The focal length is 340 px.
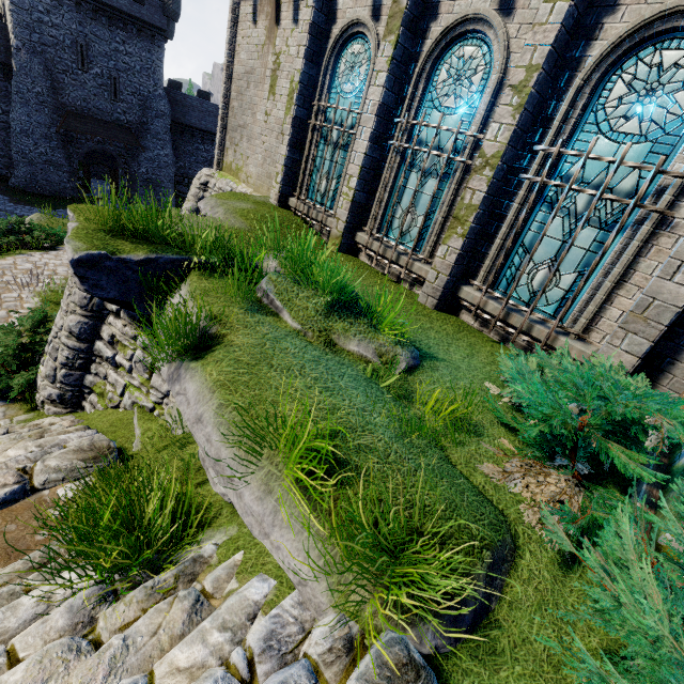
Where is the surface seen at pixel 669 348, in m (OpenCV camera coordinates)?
(4.34, 0.09, 4.53)

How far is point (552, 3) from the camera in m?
4.64

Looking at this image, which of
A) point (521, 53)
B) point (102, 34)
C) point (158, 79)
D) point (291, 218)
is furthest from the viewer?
point (158, 79)

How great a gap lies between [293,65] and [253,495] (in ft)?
33.2

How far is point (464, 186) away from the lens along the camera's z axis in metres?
6.27

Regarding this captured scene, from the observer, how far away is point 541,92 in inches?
200

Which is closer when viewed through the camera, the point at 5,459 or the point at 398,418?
the point at 398,418

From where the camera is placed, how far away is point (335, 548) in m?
2.47

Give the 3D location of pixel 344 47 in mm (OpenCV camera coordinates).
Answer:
(63, -6908, 8023)

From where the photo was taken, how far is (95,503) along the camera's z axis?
9.74 ft

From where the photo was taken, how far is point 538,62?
4.84 metres

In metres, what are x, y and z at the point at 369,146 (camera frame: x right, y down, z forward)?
(0.58, -4.16, 7.29)

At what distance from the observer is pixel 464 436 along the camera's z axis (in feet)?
12.5

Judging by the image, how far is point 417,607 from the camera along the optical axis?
225 centimetres

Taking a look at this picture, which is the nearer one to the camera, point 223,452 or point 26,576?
point 223,452

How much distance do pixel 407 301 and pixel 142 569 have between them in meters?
5.46

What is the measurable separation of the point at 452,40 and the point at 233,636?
8.80 m

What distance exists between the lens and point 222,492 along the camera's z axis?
3416 mm

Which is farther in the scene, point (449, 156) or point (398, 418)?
point (449, 156)

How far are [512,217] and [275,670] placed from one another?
20.6 feet

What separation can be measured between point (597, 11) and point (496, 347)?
4815mm

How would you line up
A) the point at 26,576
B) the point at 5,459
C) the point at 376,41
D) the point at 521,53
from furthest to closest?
the point at 376,41, the point at 521,53, the point at 5,459, the point at 26,576

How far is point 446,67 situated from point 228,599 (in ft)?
27.7
